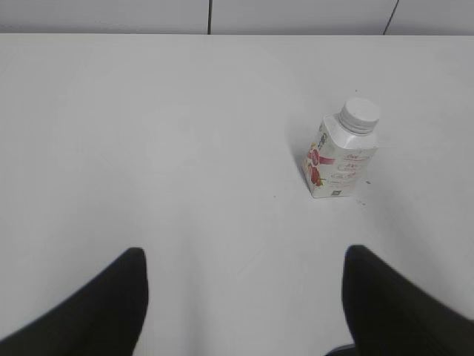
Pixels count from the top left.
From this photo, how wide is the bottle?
60 mm

